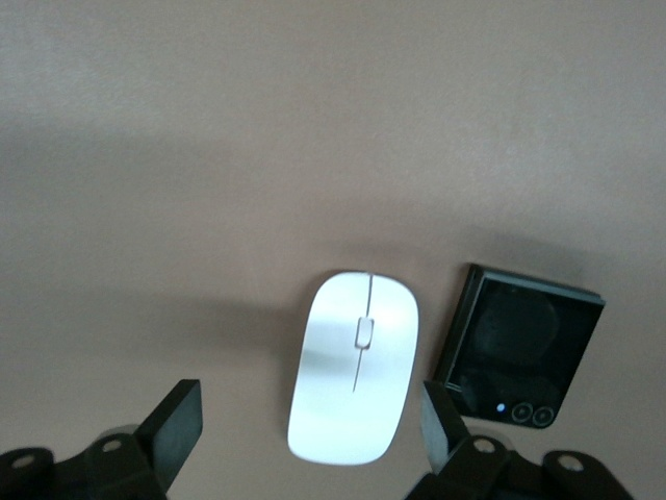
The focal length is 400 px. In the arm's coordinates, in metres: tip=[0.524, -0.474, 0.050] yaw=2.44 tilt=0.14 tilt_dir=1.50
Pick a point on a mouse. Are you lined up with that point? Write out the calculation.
Mouse: pixel (354, 365)
Where the gripper would land: (309, 368)
Error right in the picture ≈ 0.022 m
Error up in the picture ≈ 0.000 m
Picture right, in the arm's axes = (cos(yaw), sin(yaw)) = (cos(2.44), sin(2.44)) = (-0.764, 0.645)
Picture up, in the arm's axes = (-sin(yaw), cos(yaw)) = (-0.645, -0.764)
Move = error right × picture right + error up × picture up = 0.022 × (-0.764, 0.645) + 0.000 × (-0.645, -0.764) = (-0.017, 0.014) m
Target = tip + move = (0.524, -0.474) + (-0.017, 0.014) = (0.507, -0.460) m
Length of the move = √((-0.017)² + 0.014²) = 0.022 m
Lined up (within 0.02 m)? 0.022 ≥ 0.02, so no
